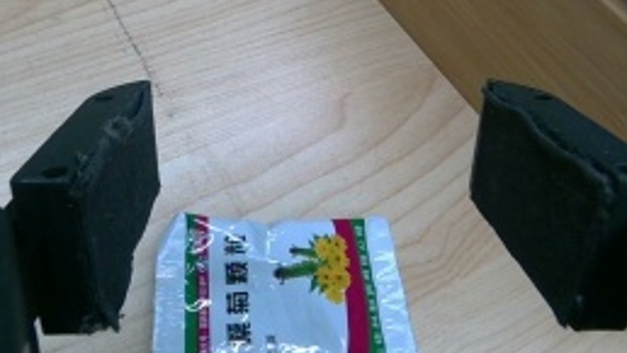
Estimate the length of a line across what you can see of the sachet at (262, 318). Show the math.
Real size ~ 7.9 cm
Opposite edges: (156, 318), (407, 318)
Apparent size = 407 - 156 = 251 px
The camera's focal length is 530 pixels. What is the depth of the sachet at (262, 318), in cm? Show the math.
Depth = focal length * real size / apparent size = 530 * 7.9 / 251 = 16.7 cm
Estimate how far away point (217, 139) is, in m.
0.20
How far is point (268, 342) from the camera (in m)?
0.16
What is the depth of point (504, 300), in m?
0.19
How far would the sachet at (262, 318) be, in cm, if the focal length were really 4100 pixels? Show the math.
Depth = focal length * real size / apparent size = 4100 * 7.9 / 251 = 129.0 cm
